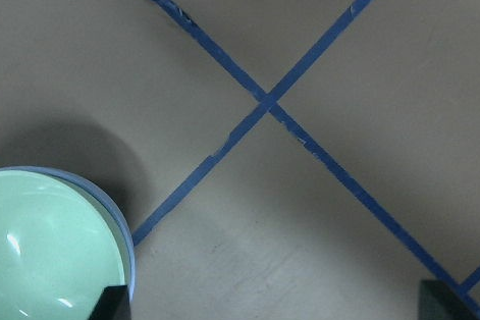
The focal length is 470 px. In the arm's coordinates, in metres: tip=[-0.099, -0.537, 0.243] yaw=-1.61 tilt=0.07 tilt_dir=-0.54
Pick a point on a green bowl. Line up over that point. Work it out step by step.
Green bowl: pixel (19, 252)
Where the gripper would land: (241, 177)
Error right in the picture ≈ -0.182 m
Error up in the picture ≈ -0.054 m
Picture right, in the arm's axes = (cos(yaw), sin(yaw)) = (cos(-1.61), sin(-1.61)) = (-0.039, -0.999)
Picture up, in the arm's axes = (-sin(yaw), cos(yaw)) = (0.999, -0.039)
Move = error right × picture right + error up × picture up = -0.182 × (-0.039, -0.999) + (-0.054) × (0.999, -0.039) = (-0.047, 0.184) m
New position = tip + move = (-0.099, -0.537) + (-0.047, 0.184) = (-0.146, -0.353) m
Distance to move = √((-0.047)² + 0.184²) = 0.190 m
Lined up before the move (within 0.02 m)? 0.190 ≥ 0.02, so no
